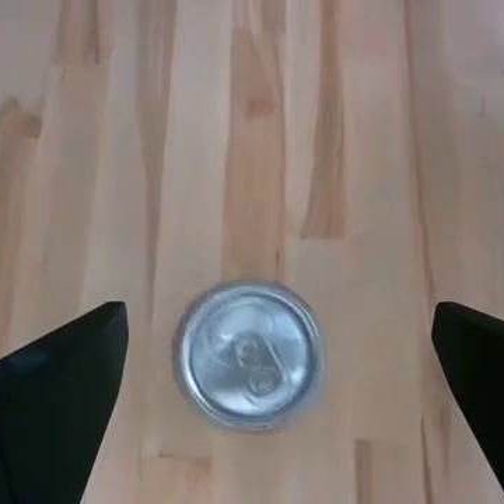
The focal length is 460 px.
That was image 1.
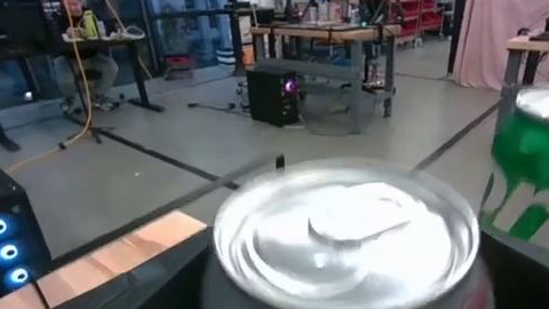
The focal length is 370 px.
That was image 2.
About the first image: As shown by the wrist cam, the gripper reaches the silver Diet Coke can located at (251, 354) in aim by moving down.
